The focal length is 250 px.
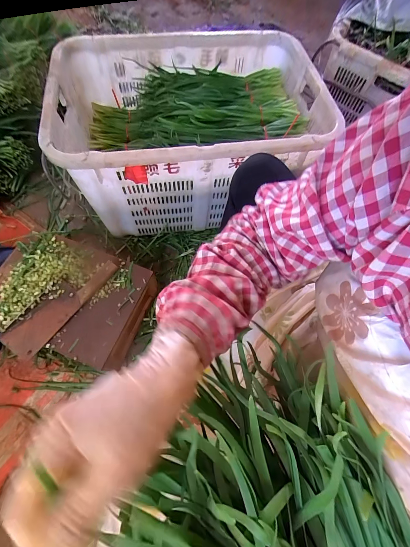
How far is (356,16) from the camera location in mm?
801

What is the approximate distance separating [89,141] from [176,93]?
285 millimetres

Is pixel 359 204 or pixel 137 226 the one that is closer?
pixel 359 204

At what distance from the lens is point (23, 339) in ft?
1.865

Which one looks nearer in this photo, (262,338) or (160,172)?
(262,338)

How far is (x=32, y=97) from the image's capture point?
2.736 feet

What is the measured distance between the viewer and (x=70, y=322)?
1.964 feet

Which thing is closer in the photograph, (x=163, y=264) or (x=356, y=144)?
(x=356, y=144)

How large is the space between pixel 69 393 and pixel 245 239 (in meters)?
0.648

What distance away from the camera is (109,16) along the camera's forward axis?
1.217m

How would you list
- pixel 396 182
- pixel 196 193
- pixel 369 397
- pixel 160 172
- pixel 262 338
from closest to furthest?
pixel 396 182
pixel 369 397
pixel 262 338
pixel 160 172
pixel 196 193

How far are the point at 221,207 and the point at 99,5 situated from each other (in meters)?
1.312

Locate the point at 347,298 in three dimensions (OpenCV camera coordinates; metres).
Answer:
(0.129, 0.022, 0.228)

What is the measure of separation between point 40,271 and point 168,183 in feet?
1.279

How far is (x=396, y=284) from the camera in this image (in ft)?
0.585

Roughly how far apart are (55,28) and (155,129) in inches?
26.00

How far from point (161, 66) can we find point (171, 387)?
0.868 metres

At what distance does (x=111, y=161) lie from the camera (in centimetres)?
50.7

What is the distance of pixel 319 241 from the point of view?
213mm

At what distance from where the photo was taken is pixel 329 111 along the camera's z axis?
64.3cm

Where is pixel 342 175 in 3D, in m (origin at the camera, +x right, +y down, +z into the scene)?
(0.108, -0.077, 0.198)

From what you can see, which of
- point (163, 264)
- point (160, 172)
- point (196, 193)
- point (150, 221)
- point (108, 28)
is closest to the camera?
point (160, 172)

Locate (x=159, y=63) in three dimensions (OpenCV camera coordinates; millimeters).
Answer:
(-129, -594, 711)
